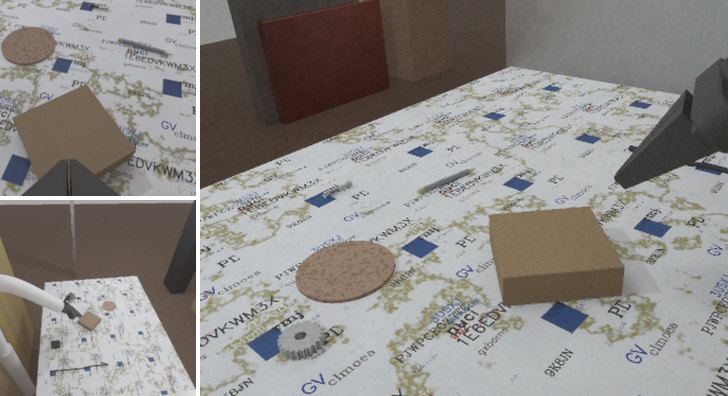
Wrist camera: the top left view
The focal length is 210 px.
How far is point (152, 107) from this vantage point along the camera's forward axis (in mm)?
309

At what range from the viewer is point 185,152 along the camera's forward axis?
0.277 m

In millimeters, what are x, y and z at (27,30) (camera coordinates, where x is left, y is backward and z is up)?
(134, -375, 127)

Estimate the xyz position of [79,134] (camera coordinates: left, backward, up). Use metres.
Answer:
(0.022, -0.241, -0.042)

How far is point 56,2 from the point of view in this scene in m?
0.438

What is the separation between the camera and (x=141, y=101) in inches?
12.32

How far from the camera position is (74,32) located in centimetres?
38.7

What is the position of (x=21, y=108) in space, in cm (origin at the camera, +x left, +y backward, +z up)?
(11.0, -28.8, -1.6)

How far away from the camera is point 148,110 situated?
30.6cm

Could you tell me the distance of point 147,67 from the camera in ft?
1.151

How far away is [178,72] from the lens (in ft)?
1.148

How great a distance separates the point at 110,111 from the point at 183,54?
6.90 inches

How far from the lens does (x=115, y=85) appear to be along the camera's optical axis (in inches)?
12.79
